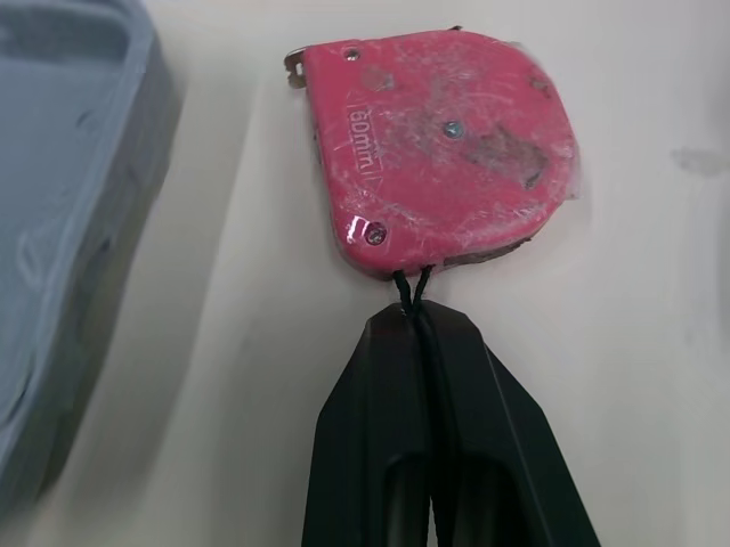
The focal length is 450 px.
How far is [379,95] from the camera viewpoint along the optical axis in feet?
0.335

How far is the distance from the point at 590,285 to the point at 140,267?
104 millimetres

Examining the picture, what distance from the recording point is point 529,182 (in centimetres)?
9.6

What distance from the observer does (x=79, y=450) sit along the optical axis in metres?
0.087

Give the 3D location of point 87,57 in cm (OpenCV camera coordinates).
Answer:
(-7.1, -5.5, 10.9)

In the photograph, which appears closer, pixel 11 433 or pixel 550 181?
pixel 11 433

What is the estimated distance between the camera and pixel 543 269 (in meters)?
0.107

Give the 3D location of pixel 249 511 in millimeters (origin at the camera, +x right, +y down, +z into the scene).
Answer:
(-23, 45, 86)

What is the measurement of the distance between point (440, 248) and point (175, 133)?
7.3 centimetres

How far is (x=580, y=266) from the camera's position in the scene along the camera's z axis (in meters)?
0.107

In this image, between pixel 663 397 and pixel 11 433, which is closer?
pixel 11 433

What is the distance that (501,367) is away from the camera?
76mm

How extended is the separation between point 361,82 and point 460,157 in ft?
0.097

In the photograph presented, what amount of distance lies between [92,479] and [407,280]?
7.5 centimetres

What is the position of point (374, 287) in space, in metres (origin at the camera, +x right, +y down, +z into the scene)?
(0.001, 0.003, 0.103)

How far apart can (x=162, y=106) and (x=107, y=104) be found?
12mm

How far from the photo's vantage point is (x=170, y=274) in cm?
10.0

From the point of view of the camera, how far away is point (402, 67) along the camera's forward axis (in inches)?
4.14

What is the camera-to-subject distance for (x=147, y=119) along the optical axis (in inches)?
3.98

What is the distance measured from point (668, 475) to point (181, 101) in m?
0.143
